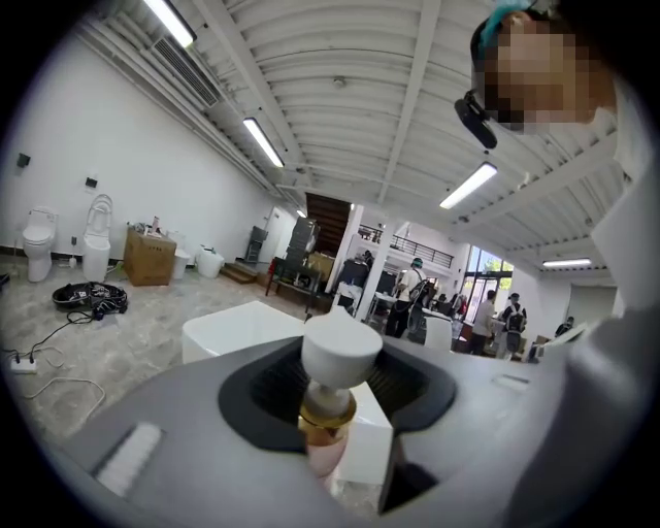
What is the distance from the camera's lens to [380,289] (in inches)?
134.22

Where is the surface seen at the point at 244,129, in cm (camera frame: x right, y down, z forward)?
(-158.2, -240.5, 204.7)

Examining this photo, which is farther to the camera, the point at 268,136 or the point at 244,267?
the point at 244,267

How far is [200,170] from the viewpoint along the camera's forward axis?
211.9cm

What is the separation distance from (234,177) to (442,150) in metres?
3.96

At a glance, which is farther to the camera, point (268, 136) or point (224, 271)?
point (224, 271)

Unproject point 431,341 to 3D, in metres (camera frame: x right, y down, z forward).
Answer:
(0.973, 0.779, 1.306)

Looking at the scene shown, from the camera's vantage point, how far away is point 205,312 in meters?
1.56

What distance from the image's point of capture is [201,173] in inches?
85.46

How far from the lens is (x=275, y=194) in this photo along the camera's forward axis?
419.1 cm

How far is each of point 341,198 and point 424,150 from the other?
2.10m

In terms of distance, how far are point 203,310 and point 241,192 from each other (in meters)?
3.00

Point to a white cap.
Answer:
(340, 352)

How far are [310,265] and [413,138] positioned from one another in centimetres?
284.3

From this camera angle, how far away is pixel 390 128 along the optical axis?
147.7cm

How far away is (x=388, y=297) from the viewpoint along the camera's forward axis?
3119 mm

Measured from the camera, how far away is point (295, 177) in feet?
11.77

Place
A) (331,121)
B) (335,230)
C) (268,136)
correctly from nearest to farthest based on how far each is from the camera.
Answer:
(331,121), (268,136), (335,230)
